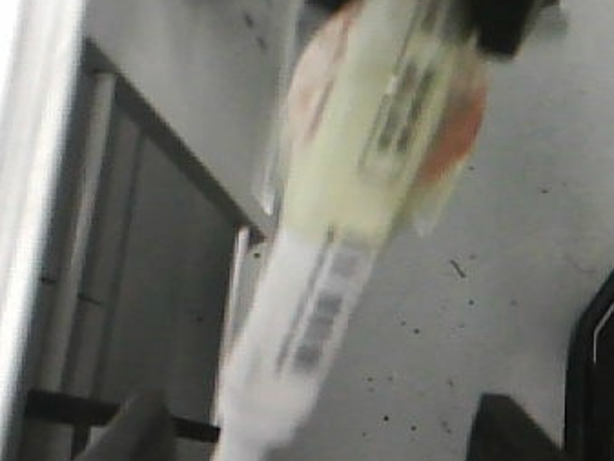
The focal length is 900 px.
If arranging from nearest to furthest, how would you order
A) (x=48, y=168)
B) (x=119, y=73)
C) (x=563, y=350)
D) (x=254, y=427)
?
(x=254, y=427)
(x=48, y=168)
(x=119, y=73)
(x=563, y=350)

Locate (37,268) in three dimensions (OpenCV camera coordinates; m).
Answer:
(-0.082, 0.012, 0.276)

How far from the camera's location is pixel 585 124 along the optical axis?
3.586ft

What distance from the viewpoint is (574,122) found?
3.597 feet

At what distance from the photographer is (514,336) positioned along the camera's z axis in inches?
40.88

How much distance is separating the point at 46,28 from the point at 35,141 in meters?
0.038

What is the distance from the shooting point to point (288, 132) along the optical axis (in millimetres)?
122

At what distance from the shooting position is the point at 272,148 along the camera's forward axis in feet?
2.325

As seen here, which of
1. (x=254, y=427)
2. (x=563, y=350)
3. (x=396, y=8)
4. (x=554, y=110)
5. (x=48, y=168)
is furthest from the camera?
(x=554, y=110)

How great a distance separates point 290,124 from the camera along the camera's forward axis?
4.74 inches

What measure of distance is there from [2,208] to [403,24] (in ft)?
0.648

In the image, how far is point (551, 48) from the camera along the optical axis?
1.129 metres

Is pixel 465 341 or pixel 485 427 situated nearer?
pixel 485 427

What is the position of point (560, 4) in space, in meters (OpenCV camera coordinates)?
(0.325, -0.290, 1.143)

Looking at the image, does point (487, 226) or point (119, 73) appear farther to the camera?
point (487, 226)

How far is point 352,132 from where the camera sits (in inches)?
4.28

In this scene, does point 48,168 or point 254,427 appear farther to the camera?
point 48,168

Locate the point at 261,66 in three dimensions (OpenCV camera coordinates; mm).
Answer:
(-34, -124, 675)

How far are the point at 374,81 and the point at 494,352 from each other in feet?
3.171

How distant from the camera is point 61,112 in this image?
28.4cm

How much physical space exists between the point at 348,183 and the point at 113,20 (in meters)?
0.328

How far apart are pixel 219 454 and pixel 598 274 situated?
0.974 metres

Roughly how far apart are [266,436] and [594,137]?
103.5cm
